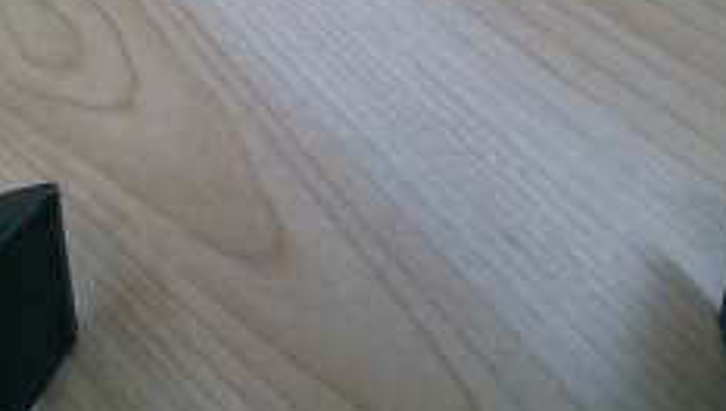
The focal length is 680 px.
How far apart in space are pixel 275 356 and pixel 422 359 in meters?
0.021

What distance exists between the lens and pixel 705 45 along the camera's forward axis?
0.121m

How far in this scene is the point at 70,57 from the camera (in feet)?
0.375

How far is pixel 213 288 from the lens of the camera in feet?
0.329

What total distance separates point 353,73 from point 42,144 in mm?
53

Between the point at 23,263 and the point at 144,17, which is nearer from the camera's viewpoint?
the point at 23,263

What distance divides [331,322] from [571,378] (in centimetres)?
3.4

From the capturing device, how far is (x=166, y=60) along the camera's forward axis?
0.115 m

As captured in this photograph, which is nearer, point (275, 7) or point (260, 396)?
point (260, 396)

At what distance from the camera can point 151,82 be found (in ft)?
0.371

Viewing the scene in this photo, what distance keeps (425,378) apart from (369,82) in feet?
0.161

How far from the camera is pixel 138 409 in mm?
93

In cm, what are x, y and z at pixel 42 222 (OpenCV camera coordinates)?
(-3.6, 0.2, 7.5)

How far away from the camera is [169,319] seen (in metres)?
0.098

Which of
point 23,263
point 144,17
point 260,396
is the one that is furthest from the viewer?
point 144,17

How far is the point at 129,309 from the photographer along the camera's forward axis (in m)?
0.098

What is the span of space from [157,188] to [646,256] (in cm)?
7.6

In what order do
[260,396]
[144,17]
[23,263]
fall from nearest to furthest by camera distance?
[23,263]
[260,396]
[144,17]

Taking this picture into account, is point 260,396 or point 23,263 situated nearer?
point 23,263

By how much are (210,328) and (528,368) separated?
0.045 metres

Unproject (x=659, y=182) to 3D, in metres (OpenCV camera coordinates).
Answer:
(0.047, -0.004, 0.110)

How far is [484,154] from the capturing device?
0.363ft

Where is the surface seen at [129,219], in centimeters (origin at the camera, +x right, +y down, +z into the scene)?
(-3.6, 0.2, 10.4)
